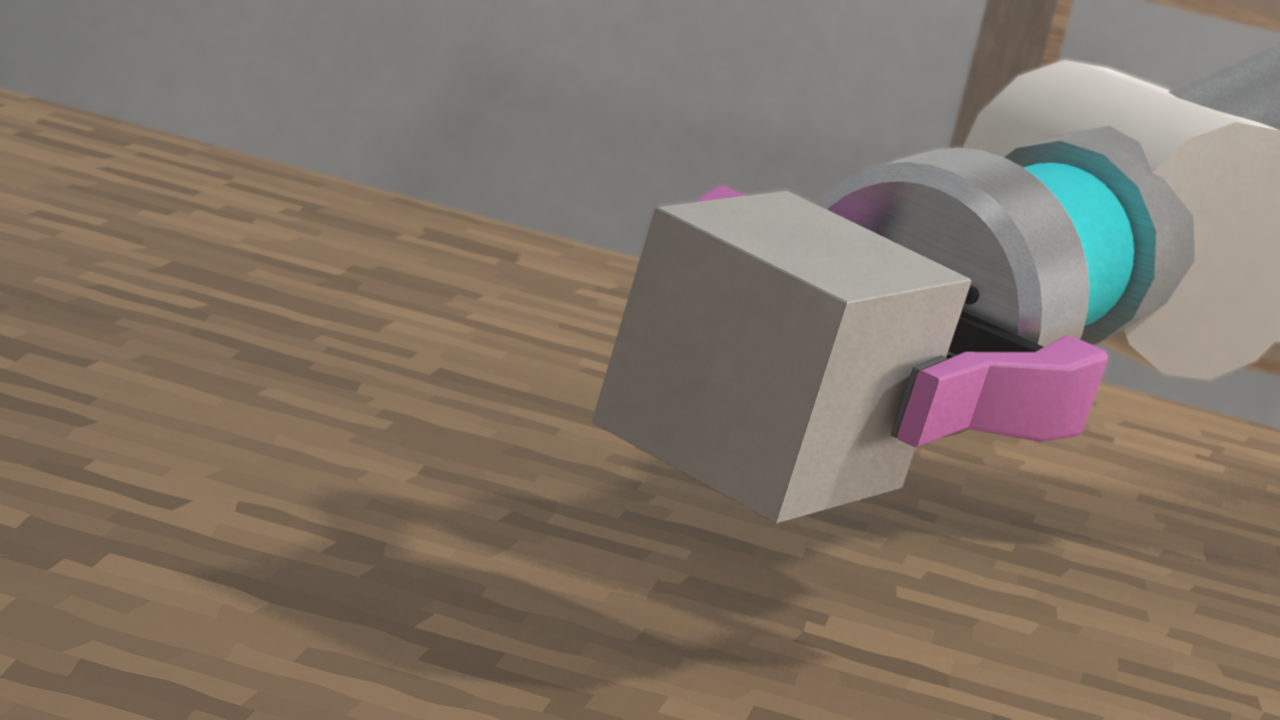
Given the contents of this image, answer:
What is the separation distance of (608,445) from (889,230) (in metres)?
0.182

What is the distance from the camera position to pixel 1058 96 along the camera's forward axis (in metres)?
0.982

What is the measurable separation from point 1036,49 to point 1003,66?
0.107m

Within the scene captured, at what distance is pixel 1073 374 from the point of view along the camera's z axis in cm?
78.2

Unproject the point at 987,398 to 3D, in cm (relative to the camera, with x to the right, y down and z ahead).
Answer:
(8.7, 1.0, 77.2)

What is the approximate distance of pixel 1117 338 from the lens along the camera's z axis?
94.7cm

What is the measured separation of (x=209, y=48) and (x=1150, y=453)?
10.710 ft

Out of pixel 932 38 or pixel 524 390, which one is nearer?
pixel 524 390

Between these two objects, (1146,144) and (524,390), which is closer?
(1146,144)

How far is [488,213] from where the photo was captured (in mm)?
4374

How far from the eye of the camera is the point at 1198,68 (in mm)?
4396

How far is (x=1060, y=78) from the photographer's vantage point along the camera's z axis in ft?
3.261

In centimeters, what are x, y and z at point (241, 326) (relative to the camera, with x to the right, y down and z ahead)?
(-13.1, -1.1, 101.9)

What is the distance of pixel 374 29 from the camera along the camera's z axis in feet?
14.121

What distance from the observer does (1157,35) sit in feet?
14.373

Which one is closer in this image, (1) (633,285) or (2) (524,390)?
(1) (633,285)

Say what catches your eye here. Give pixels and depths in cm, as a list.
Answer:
- block (775,351): 72.8 cm

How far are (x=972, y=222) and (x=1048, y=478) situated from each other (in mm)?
283
